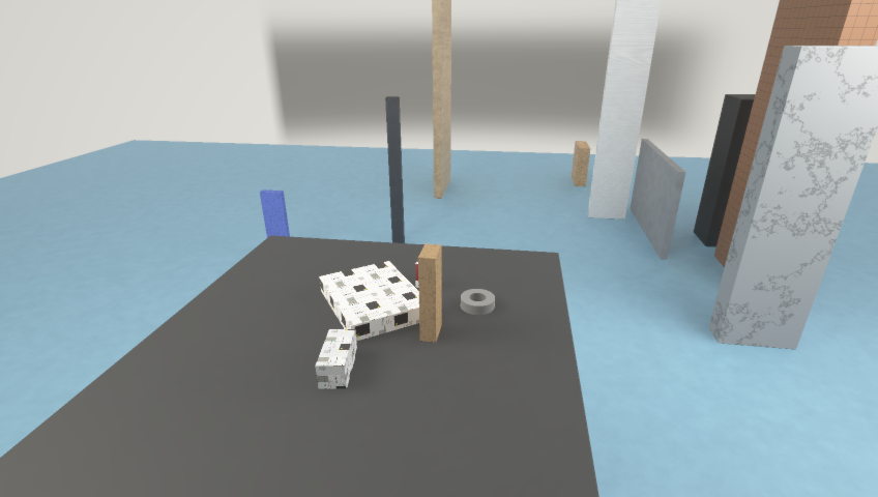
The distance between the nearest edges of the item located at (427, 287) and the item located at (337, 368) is 10.5 centimetres.
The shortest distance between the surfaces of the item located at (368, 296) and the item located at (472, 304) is 6.6 centimetres.
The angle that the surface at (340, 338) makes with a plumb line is 90 degrees.
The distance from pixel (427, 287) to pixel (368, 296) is 16.1 centimetres.
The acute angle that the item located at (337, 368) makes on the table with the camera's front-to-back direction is 1 degree.
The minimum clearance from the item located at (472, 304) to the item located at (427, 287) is 6.2 centimetres.
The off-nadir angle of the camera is 66 degrees.
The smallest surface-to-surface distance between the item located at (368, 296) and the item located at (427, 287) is 0.7 centimetres.
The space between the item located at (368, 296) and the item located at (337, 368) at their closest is 2.2 centimetres.
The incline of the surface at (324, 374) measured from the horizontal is 90 degrees.
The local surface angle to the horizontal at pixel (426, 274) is 90 degrees.
